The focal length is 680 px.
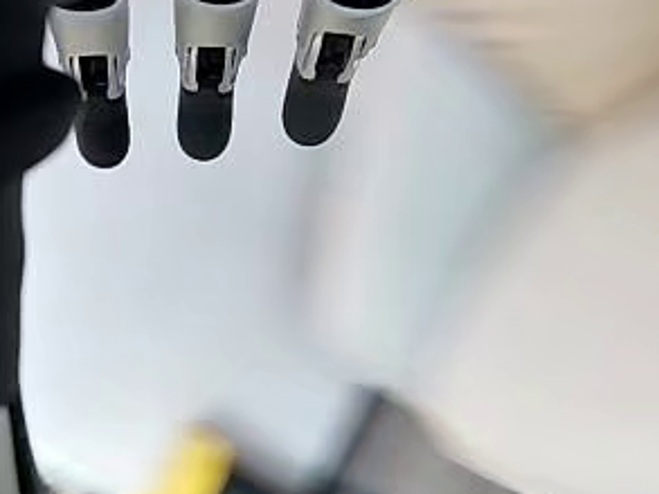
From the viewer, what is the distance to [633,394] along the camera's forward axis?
506 millimetres

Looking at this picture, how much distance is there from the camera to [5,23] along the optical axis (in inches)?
1.98

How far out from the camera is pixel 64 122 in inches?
2.32

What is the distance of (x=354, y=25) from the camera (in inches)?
5.04

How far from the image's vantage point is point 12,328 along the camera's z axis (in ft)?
0.218

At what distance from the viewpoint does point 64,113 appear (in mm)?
58

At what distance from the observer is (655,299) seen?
516 millimetres
